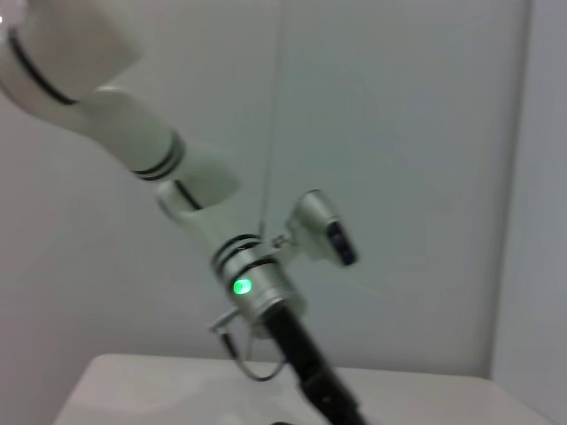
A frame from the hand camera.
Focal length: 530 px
Operator: what depth is the point at (449,54) at
[cm]
Robot: 79.5
Operator: Looking at this photo, what's the depth of the point at (408,132) (cm)?
Robot: 79.9
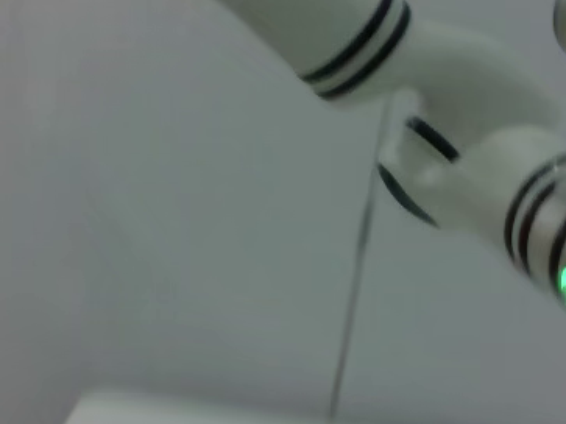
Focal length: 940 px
Operator: what depth is the point at (297,89) at
[cm]
Robot: 79.1
Operator: Looking at this photo, what's the depth of the point at (180,180) (cm)?
Robot: 80.9
